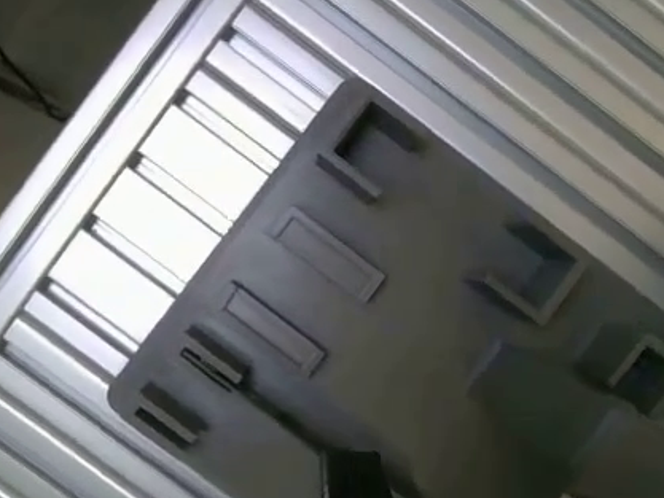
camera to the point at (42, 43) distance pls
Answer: Roughly 113 cm from the viewpoint.
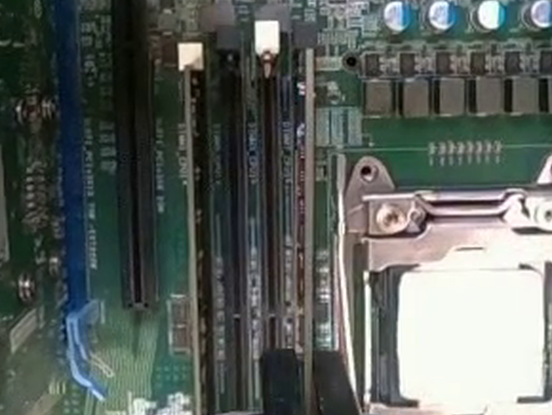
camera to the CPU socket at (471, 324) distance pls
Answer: Roughly 22 cm from the viewpoint.
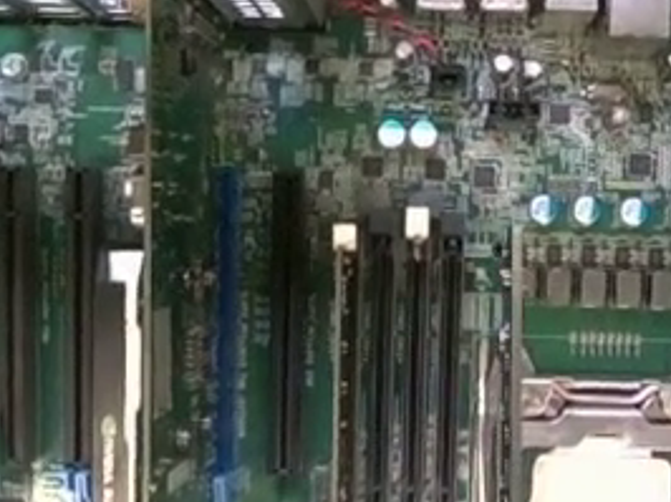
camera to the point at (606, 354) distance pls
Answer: Roughly 29 cm from the viewpoint.
